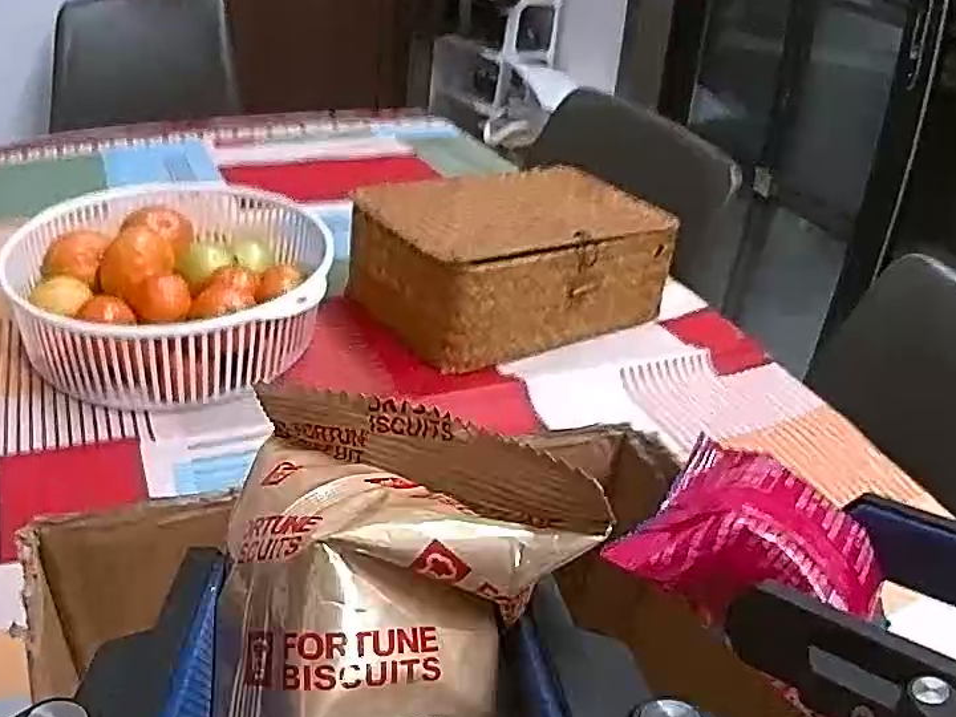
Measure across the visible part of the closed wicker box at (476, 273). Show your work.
Actual span ≈ 29.2 cm
Endpoints: (347, 287), (680, 251)
Span in pixels = sqrt((680 - 347)^2 + (287 - 251)^2) = 335 px
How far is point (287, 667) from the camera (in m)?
0.093
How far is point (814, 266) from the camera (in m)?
1.572
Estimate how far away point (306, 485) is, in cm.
11.1
